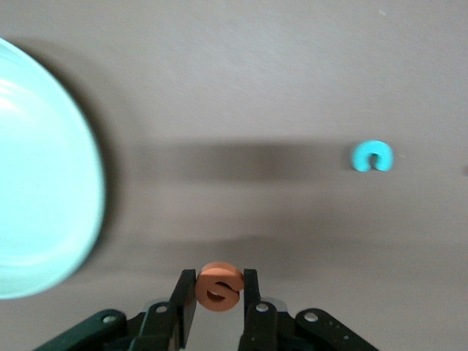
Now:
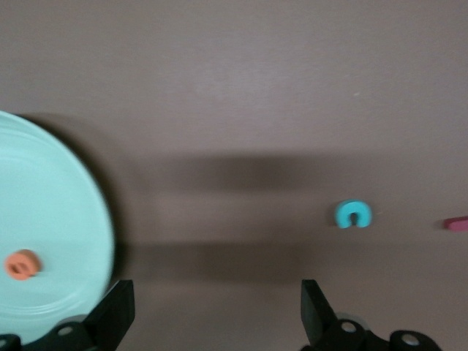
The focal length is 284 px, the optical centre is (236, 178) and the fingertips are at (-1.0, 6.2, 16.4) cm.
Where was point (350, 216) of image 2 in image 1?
[368, 158]
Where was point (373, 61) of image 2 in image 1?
out of view
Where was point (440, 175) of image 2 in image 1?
out of view
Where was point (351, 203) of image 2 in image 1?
[370, 143]
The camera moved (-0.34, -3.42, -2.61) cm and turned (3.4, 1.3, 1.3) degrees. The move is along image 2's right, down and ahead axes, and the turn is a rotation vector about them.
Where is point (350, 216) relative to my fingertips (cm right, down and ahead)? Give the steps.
Match in image 1: (368, 158)
Lens distortion: small
With the camera's turn undone = (368, 158) rotated by (-3.4, -1.3, -1.3) degrees = (360, 172)
Parallax in y = 172 - 216 = -44 px
Pixels from centre = 172 - 178 = -6 px
Depth = (focal length · move down - pixels from centre · move ahead) / parallax = (284 · (-3.42) - (-6) · (-2.61)) / (-44) = (-971.28 - 15.66) / (-44) = -986.94 / (-44) = 22.4 cm
Right of the camera = (x - centre x) · depth / focal length = (350 - 236) · 22.4 / 284 = 9.0 cm
Down from the camera = (y - centre y) · depth / focal length = (216 - 178) · 22.4 / 284 = 3.0 cm
From the fingertips = (right, down, depth) - fingertips = (9.0, 3.0, 22.4) - (-1.0, 6.2, 16.4) = (10.0, -3.2, 6.0) cm
Between the fingers? no
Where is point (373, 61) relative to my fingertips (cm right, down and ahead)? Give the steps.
Match in image 1: out of view, so can't triangulate
Estimated depth ≈ 20.5 cm
Right of the camera = (x - centre x) · depth / focal length = (373 - 236) · 20.5 / 284 = 9.9 cm
Down from the camera = (y - centre y) · depth / focal length = (61 - 178) · 20.5 / 284 = -8.4 cm
From the fingertips = (right, down, depth) - fingertips = (9.9, -8.4, 20.5) - (-1.0, 6.2, 16.4) = (10.9, -14.6, 4.1) cm
Between the fingers? no
